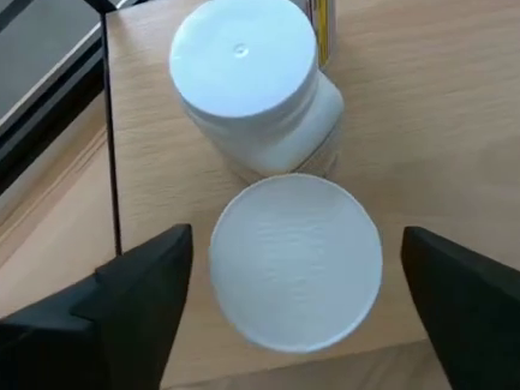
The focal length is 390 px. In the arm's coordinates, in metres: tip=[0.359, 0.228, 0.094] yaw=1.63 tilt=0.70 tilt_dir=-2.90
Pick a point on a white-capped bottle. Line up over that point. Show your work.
White-capped bottle: pixel (294, 259)
Where the gripper would land: (306, 245)
Offset right in the picture: about -0.002 m
Offset up in the picture: about -0.005 m
Picture right, in the arm's axes = (cos(yaw), sin(yaw)) = (cos(1.63), sin(1.63)) = (-0.059, 0.998)
Picture up, in the arm's axes = (-sin(yaw), cos(yaw)) = (-0.998, -0.059)
Move = offset right * picture right + offset up * picture up = -0.002 * (-0.059, 0.998) + (-0.005) * (-0.998, -0.059) = (0.005, -0.002) m
Target = tip + move = (0.359, 0.228) + (0.005, -0.002) = (0.364, 0.226) m
Distance to move = sqrt(0.005^2 + (-0.002)^2) = 0.005 m
Already lined up (within 0.02 m)? 0.005 < 0.02, so yes
